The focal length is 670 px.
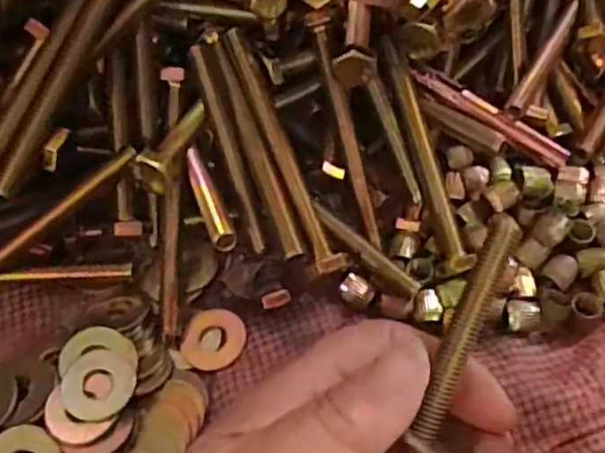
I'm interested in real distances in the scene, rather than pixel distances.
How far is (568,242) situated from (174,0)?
0.593 ft

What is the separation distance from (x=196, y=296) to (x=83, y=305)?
0.139 ft

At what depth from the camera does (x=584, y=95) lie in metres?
0.32

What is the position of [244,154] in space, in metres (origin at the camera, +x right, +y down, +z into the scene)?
(-0.022, -0.028, 0.260)

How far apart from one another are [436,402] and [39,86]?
17.3 cm

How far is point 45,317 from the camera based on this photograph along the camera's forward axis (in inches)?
10.17

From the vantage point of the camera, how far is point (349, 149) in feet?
0.90

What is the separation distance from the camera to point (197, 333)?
0.25m

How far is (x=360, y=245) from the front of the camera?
0.26m

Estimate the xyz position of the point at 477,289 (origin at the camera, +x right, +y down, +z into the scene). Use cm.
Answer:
(5.0, 1.8, 19.1)

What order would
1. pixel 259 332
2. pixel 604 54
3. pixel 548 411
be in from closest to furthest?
pixel 548 411, pixel 259 332, pixel 604 54

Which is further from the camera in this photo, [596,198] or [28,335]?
[596,198]

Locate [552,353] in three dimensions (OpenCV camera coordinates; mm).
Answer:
(92, 47, 246)

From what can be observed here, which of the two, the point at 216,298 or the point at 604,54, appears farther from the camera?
the point at 604,54

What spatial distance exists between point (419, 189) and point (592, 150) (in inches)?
3.23

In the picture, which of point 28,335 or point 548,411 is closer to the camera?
point 548,411

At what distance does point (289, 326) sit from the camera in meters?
0.25

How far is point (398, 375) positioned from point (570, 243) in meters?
0.13

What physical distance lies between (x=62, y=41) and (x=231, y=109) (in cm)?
6.5

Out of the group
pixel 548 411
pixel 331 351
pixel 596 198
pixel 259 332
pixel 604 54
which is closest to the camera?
pixel 331 351

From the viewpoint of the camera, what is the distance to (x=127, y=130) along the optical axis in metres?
0.27

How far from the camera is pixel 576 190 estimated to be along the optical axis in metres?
0.28

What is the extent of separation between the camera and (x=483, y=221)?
27.1 centimetres
